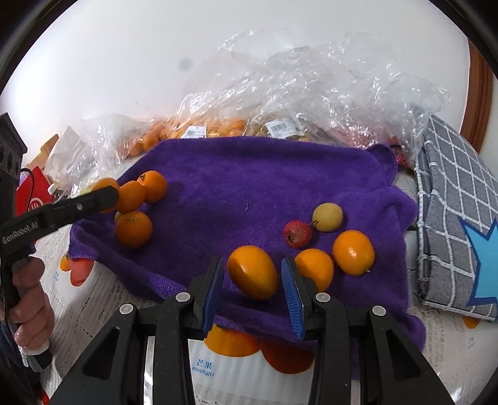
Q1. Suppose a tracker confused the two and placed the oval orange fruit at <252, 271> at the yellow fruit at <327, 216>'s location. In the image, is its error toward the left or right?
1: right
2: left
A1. 1

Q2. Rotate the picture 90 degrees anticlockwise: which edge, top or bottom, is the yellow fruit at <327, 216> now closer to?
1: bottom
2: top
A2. 2

